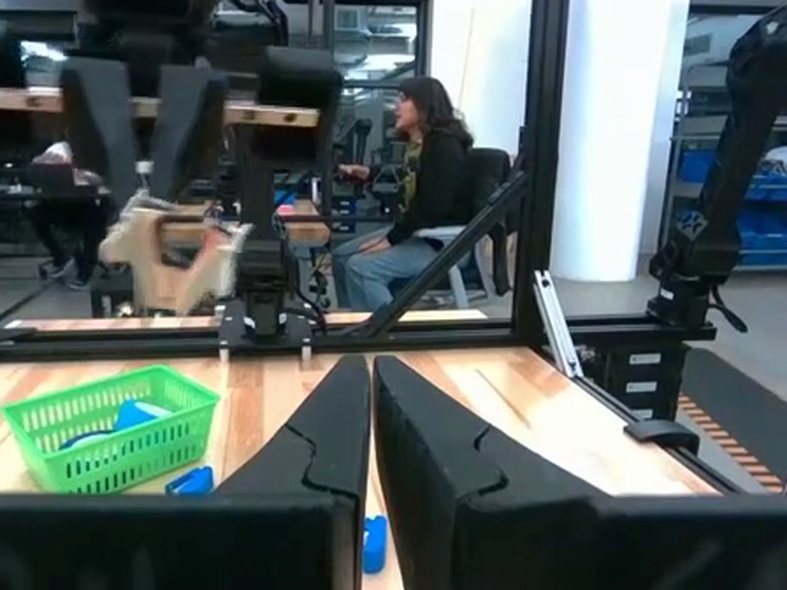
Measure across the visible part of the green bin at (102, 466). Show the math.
Physical span: about 15.0 cm
Edges: (23, 458), (215, 407)
Span in the image = sqrt((215 - 23)^2 + (458 - 407)^2) = 199 px
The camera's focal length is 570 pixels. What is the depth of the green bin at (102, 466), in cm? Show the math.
Depth = focal length * physical span / span in the image = 570 * 15.0 / 199 = 43.0 cm
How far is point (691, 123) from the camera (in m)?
4.705
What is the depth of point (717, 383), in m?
2.714
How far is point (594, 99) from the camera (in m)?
4.198
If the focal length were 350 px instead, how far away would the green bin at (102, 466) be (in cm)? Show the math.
Depth = focal length * physical span / span in the image = 350 * 15.0 / 199 = 26.4 cm
